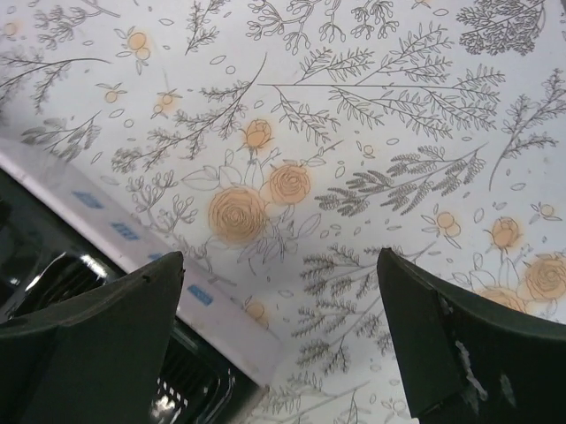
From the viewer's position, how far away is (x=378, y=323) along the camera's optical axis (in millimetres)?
227

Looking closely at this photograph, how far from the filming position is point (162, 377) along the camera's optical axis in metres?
0.187

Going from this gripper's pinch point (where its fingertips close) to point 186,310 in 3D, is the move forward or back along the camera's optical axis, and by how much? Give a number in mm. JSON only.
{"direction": "forward", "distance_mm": 28}

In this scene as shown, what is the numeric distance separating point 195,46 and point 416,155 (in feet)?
0.545

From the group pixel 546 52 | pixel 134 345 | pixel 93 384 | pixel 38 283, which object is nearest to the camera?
pixel 93 384

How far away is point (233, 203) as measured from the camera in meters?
0.233

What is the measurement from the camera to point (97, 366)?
3.21 inches

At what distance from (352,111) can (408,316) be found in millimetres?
152

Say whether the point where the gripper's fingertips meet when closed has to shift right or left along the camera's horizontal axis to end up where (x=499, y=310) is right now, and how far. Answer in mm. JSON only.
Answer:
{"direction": "right", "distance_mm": 55}

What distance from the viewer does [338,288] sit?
229mm

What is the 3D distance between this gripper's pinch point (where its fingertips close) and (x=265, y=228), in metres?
0.084

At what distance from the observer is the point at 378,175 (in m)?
0.227

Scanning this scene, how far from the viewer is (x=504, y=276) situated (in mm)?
222

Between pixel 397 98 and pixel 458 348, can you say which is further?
pixel 397 98

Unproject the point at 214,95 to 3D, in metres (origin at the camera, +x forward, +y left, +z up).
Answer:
(0.234, 0.047, 0.081)

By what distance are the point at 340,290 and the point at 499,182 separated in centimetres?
12.4

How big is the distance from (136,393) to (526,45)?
284 millimetres

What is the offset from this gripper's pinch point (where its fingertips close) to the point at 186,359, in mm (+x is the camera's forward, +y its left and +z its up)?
(33, 50, -57)

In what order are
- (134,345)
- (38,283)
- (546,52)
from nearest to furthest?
1. (134,345)
2. (38,283)
3. (546,52)

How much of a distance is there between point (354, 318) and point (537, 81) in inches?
7.59

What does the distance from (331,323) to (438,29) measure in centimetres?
20.5

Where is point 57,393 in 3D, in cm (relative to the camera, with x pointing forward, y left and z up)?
(6.8, 4.5, -3.5)

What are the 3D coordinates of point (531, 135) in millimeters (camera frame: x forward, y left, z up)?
(220, -159, 52)

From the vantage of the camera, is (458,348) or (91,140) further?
(91,140)

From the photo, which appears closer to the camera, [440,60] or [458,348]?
[458,348]

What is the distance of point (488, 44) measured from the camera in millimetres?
222

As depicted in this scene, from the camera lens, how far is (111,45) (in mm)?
239
